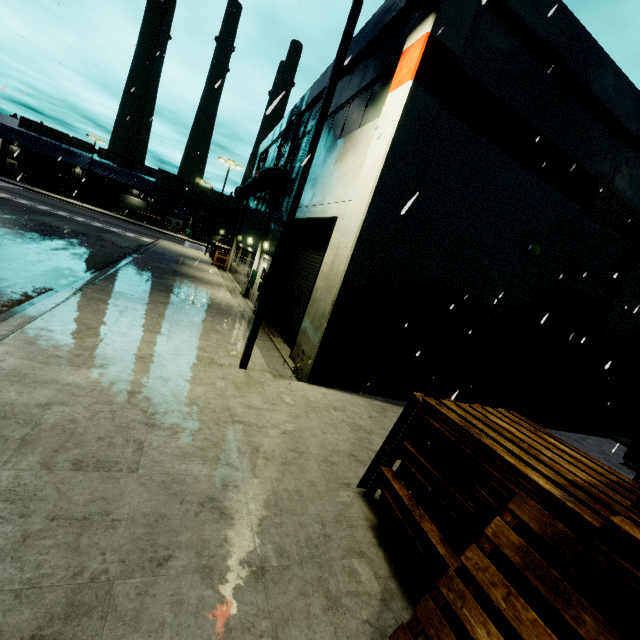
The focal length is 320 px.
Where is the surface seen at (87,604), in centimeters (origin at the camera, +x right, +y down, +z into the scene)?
(-175, 214, 241)

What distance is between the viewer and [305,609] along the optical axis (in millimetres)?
2900

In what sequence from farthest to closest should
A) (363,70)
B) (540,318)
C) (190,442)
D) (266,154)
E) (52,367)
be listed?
(266,154), (540,318), (363,70), (52,367), (190,442)

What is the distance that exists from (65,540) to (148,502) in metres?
0.74

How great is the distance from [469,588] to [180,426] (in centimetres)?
404

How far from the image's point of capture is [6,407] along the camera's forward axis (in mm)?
4027

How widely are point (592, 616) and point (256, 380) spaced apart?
6.26 metres

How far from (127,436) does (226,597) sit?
8.02 feet

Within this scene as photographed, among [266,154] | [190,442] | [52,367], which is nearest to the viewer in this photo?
[190,442]

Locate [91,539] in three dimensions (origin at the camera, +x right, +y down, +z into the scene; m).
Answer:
(-2.04, 1.96, 2.86)

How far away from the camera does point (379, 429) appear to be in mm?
7086

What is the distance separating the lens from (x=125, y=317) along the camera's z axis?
848 cm

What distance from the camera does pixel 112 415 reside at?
4.55m

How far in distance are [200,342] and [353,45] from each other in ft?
37.4

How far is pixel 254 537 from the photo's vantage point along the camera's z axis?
3434 millimetres

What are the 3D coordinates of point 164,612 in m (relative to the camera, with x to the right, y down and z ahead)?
(-1.23, 2.30, 2.52)

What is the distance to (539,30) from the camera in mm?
7832

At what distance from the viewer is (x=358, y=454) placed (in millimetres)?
5777

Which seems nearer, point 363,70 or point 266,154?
point 363,70

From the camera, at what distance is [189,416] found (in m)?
5.16

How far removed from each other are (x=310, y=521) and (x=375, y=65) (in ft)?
38.7

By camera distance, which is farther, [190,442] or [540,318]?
[540,318]

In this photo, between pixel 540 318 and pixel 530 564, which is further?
pixel 540 318
